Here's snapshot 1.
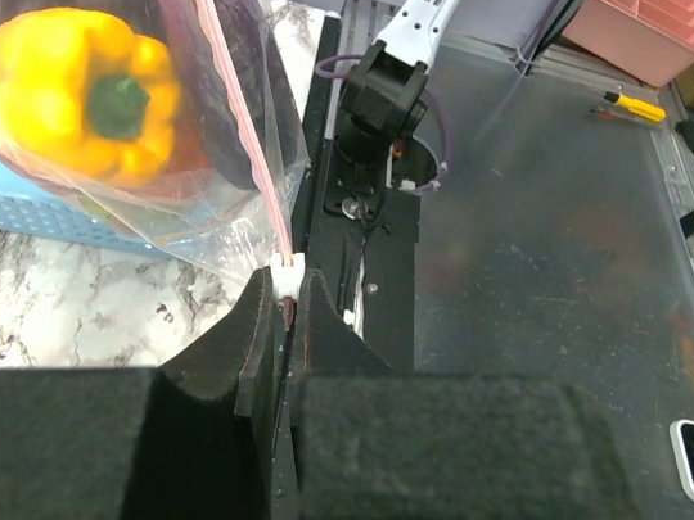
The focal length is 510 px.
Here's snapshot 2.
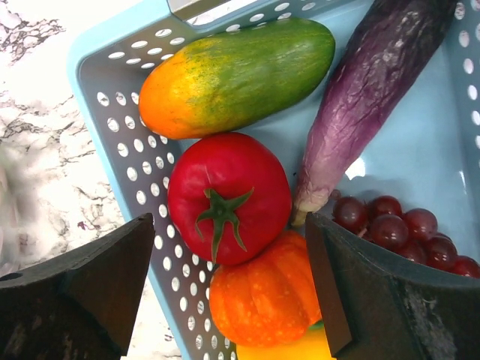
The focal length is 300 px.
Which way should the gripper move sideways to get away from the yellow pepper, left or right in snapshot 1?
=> right
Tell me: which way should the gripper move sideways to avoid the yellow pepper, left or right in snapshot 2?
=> left
